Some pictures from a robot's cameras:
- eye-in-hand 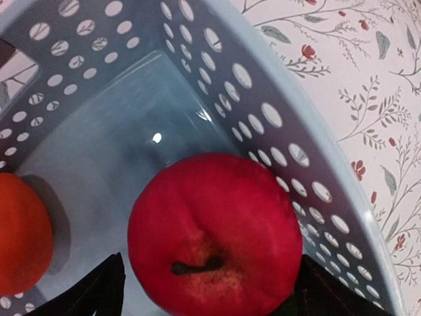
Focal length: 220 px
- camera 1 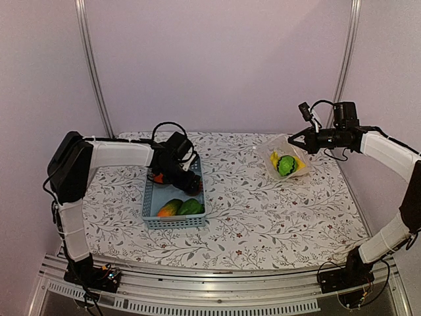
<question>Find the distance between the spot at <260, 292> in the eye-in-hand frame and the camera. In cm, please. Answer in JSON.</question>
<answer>{"value_cm": 6.8}</answer>
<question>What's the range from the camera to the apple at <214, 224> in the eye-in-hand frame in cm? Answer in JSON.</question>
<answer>{"value_cm": 7.0}</answer>
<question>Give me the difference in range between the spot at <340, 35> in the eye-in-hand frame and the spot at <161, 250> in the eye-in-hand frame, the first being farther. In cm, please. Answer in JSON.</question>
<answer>{"value_cm": 7.0}</answer>
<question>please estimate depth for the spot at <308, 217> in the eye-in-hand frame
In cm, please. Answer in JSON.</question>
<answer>{"value_cm": 9.2}</answer>
